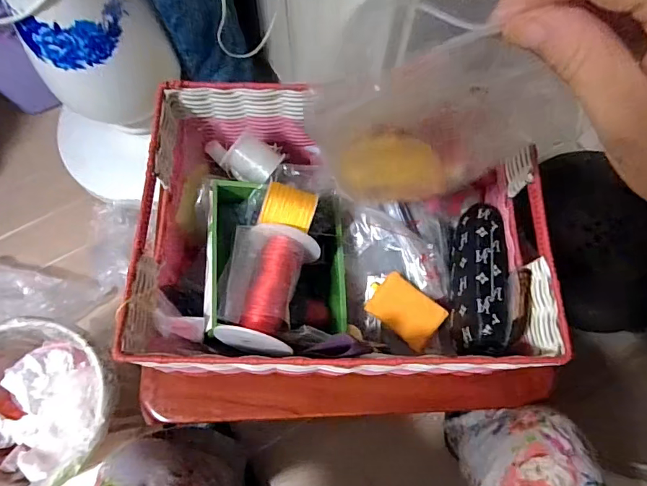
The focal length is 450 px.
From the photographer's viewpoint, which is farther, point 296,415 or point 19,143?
point 19,143

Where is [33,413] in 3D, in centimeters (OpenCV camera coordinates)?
(-44.7, 26.2, 69.2)

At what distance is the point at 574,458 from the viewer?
0.403m

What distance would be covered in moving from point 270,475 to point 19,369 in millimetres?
480

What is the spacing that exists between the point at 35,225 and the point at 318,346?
0.954 meters

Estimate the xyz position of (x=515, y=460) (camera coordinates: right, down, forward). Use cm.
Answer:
(18.0, 20.3, 41.7)

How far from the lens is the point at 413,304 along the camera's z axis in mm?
437

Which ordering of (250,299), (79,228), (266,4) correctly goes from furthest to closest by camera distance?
(79,228) > (266,4) > (250,299)

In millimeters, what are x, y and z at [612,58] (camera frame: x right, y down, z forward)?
(91, -58, 141)

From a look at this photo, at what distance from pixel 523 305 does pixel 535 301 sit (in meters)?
0.013

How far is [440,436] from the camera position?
87.4 cm

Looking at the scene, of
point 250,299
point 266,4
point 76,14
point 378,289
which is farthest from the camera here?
point 266,4

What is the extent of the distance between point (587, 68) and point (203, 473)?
0.483 meters

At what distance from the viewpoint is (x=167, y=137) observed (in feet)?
1.377

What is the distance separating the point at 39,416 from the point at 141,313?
49.2cm

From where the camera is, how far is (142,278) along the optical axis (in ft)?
1.222

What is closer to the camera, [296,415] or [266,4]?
[296,415]

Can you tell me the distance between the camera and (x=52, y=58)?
0.710m

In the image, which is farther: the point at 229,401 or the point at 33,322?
the point at 33,322

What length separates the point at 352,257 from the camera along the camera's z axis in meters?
0.457

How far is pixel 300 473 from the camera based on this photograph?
877mm

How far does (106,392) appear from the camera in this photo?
66.0 cm

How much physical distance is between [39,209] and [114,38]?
541mm
